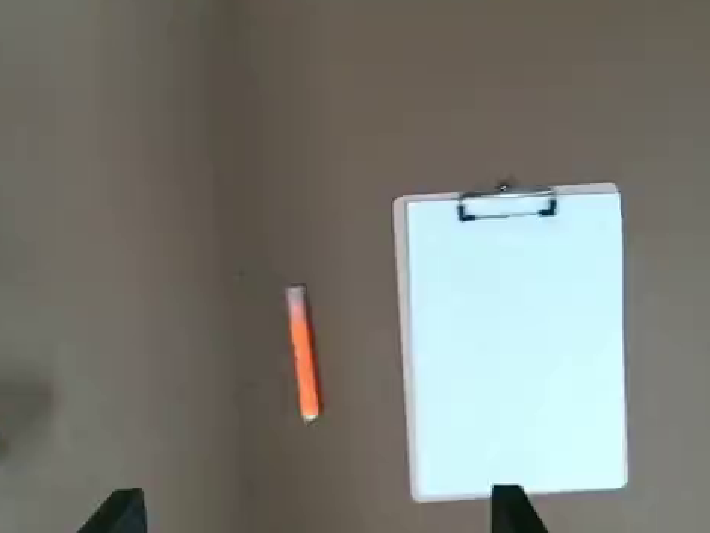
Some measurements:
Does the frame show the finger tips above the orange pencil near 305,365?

no

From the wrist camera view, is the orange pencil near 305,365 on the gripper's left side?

yes

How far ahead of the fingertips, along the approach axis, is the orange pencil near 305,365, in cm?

42.4 cm

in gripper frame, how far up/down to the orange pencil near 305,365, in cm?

down: 7.6 cm

